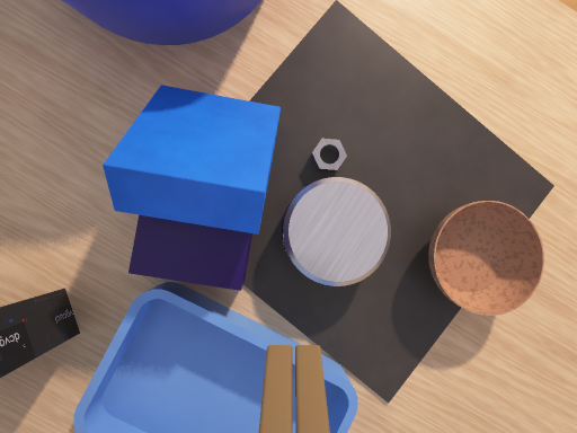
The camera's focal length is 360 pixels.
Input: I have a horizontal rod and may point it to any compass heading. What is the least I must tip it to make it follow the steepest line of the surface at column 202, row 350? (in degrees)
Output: 0
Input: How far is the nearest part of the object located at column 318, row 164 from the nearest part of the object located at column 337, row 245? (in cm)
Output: 0.8
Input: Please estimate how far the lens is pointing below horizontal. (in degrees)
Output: 86
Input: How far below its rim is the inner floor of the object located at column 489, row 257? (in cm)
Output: 2.8
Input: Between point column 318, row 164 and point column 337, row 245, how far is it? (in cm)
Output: 7.1
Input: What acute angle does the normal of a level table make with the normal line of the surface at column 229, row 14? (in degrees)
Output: 78
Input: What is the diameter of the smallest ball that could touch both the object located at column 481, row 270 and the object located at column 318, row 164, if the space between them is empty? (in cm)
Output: 9.3
